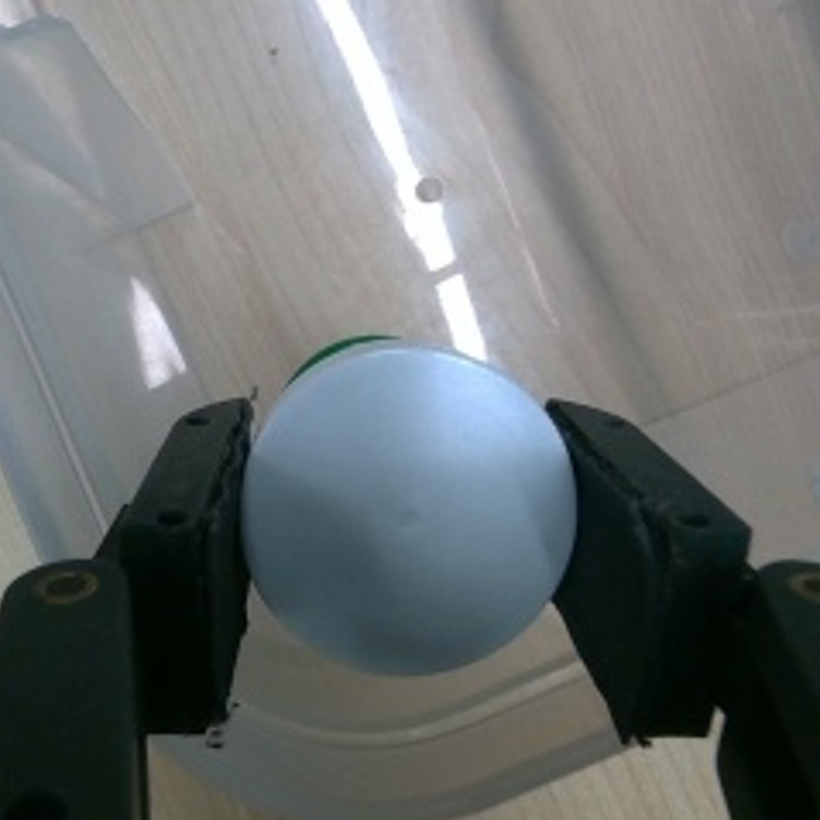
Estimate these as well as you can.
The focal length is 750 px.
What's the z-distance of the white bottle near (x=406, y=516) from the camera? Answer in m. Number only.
0.079
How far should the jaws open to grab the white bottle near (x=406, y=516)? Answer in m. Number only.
0.037
